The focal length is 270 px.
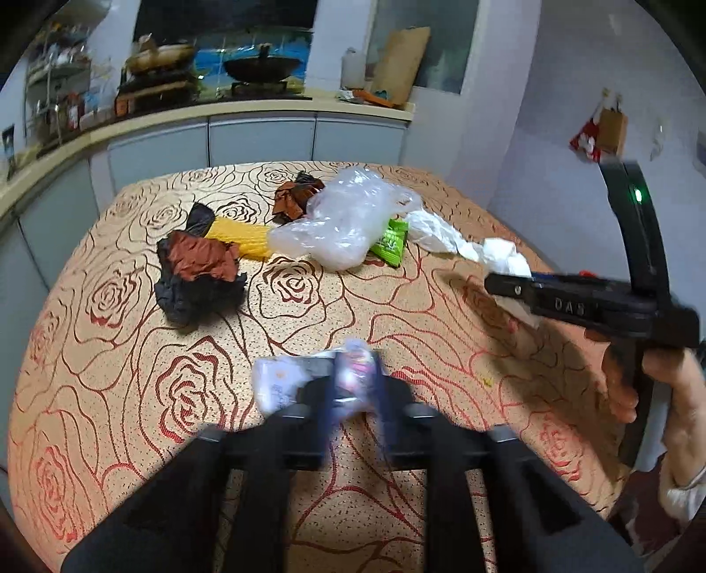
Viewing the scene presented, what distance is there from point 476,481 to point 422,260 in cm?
21.5

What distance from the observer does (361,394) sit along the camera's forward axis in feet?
0.410

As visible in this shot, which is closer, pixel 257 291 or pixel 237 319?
pixel 237 319

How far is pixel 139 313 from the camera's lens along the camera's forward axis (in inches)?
6.63

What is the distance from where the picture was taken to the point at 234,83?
2.525ft

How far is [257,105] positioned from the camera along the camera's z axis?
0.666 m

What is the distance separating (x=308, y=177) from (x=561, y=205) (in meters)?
2.095

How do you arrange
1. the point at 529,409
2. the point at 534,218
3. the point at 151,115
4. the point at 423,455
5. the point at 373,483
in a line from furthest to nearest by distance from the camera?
the point at 534,218, the point at 151,115, the point at 529,409, the point at 373,483, the point at 423,455

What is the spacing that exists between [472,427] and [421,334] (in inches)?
3.19

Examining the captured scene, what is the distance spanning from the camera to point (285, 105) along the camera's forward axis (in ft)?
2.306

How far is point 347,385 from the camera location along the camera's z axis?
125 mm

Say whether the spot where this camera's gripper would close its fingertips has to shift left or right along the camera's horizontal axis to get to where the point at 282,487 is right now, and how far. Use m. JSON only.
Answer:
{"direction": "left", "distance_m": 0.016}

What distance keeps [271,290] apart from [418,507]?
187mm

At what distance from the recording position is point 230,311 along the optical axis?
19.0 cm

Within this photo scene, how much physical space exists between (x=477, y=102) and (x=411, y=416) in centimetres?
96.1

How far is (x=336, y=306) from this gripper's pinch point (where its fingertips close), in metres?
0.085

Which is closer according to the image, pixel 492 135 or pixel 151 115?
pixel 151 115

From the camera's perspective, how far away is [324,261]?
0.746 ft

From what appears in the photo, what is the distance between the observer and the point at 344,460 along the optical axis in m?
0.126

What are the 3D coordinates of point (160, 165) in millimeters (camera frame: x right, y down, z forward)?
(-612, -406, 637)

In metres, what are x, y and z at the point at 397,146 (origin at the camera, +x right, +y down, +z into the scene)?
(0.179, -0.588, 0.974)

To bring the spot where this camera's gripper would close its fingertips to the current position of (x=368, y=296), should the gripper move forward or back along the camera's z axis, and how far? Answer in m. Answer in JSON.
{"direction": "forward", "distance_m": 0.096}

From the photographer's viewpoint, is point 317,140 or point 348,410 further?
point 317,140

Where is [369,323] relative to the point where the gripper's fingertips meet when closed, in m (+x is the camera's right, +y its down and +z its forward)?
(0.013, -0.012, 0.073)

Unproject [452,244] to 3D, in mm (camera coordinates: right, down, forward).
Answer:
(109, -53, 280)

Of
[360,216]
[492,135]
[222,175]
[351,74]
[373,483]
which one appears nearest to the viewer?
[373,483]

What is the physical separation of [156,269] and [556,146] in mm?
2309
